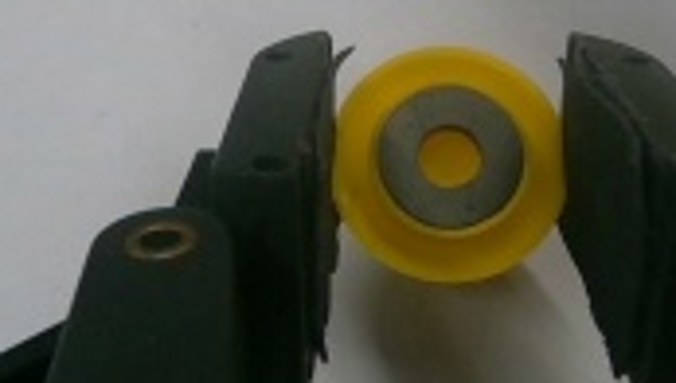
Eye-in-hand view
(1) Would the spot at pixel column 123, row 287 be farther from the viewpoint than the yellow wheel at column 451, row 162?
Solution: no
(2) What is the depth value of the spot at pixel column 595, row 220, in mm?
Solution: 83 mm
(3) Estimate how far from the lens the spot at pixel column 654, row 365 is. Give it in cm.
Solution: 7.5 cm
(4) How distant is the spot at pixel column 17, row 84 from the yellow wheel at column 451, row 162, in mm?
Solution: 84 mm
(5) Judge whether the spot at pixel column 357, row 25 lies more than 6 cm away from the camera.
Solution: yes
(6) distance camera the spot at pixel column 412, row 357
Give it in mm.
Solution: 116 mm
